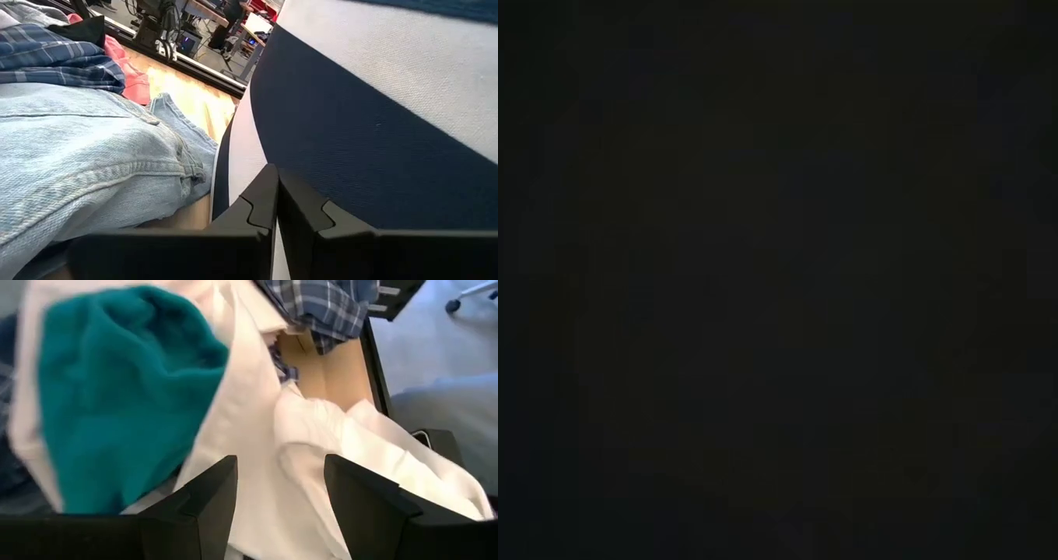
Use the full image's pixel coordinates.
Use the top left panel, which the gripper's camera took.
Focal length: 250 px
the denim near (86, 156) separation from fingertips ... 110mm.
